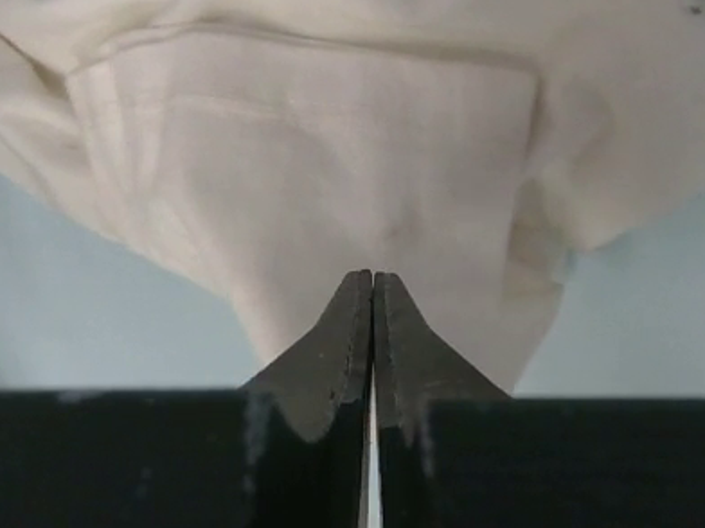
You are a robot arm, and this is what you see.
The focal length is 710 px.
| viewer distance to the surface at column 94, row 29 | 0.222 m |
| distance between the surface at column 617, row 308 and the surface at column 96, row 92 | 0.186 m |
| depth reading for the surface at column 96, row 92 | 0.225 m |
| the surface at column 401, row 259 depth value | 0.176 m |
